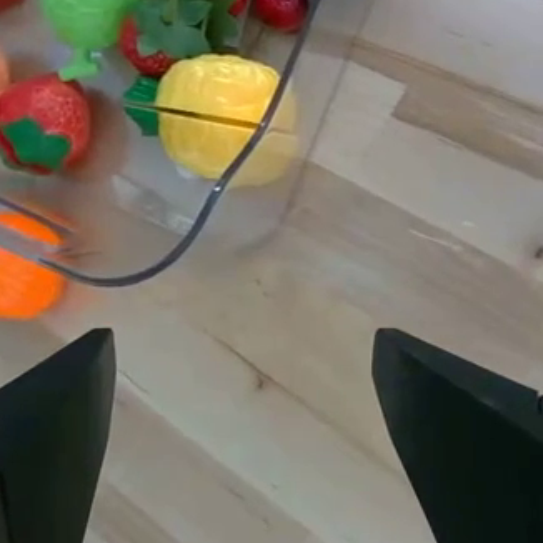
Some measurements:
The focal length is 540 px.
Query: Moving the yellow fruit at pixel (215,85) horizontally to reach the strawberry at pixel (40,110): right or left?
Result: Left.
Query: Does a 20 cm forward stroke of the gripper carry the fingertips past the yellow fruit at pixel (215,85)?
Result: Yes.
